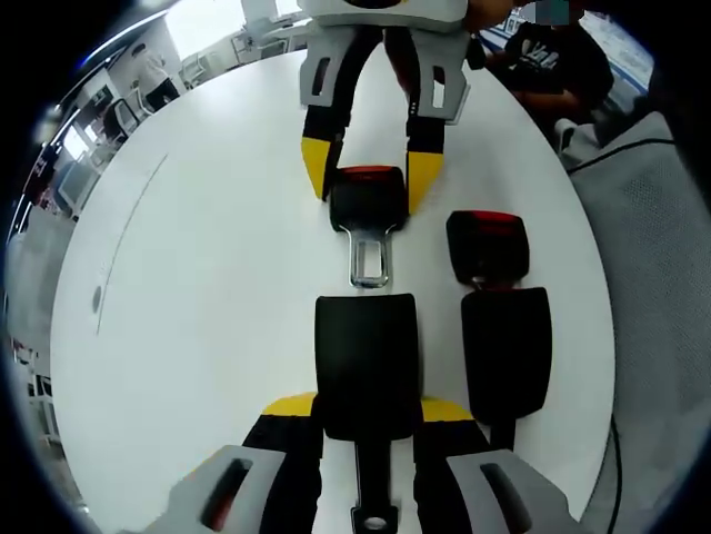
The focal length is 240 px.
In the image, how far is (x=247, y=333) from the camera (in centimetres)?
13.9

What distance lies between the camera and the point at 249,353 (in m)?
0.135

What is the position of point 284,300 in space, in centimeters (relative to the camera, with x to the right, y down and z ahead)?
(-5.2, 1.1, 14.5)

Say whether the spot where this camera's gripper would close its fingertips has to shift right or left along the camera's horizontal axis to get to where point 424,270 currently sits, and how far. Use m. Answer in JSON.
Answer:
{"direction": "right", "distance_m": 0.034}

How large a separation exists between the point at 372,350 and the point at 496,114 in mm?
322

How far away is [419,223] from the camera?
0.523 ft

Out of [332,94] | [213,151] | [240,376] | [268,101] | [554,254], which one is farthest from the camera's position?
[268,101]

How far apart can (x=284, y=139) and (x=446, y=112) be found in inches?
6.53

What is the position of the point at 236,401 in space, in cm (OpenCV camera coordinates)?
(-8.5, 7.7, 12.4)

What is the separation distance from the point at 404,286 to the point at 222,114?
36.6 centimetres

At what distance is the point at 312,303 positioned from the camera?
14.4 cm

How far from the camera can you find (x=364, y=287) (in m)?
0.145

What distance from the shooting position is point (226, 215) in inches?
6.67

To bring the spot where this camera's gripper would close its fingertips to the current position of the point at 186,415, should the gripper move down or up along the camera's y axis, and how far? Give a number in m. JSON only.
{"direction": "down", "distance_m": 0.041}

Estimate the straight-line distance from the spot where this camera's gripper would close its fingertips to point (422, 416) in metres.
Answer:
0.039

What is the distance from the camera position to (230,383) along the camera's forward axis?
12.8 cm

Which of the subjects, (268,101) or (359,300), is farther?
(268,101)

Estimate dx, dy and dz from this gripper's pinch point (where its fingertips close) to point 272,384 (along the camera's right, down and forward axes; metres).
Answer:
(-0.061, 0.003, 0.013)

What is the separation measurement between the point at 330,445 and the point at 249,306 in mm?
103

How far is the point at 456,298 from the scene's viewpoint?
14.2cm

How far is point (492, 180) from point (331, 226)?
146 millimetres

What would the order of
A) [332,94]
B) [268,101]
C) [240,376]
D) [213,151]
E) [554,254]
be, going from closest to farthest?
[332,94] < [240,376] < [554,254] < [213,151] < [268,101]

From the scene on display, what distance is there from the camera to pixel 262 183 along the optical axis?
0.178m

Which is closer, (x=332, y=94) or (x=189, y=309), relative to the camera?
(x=332, y=94)

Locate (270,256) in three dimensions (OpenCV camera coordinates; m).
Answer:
(-0.067, -0.019, 0.155)
